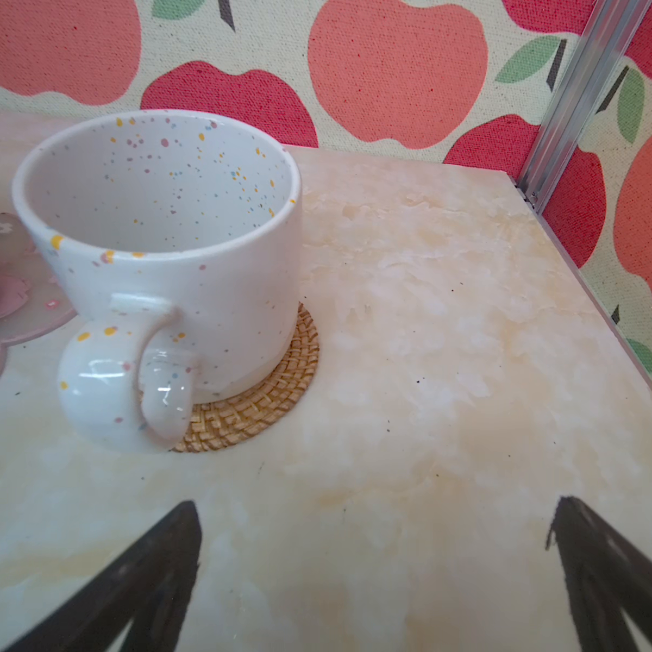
Prompt: Which vertical adjustment, up or down in the camera picture, aims the jaws straight at the speckled white mug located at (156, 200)?
[A] down [B] up
Response: B

Prompt: From the fingertips, how far forward (along the gripper axis) is the rattan coaster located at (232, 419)?
[A] 7.3 centimeters [B] 22.9 centimeters [C] 10.7 centimeters [D] 15.6 centimeters
Response: A

Prompt: how much left or right till im lined up with the speckled white mug
[A] left: 10.4 centimeters [B] right: 10.4 centimeters
Response: A

Prompt: Is the rattan coaster further left than the gripper is?
[A] No [B] Yes
Response: B

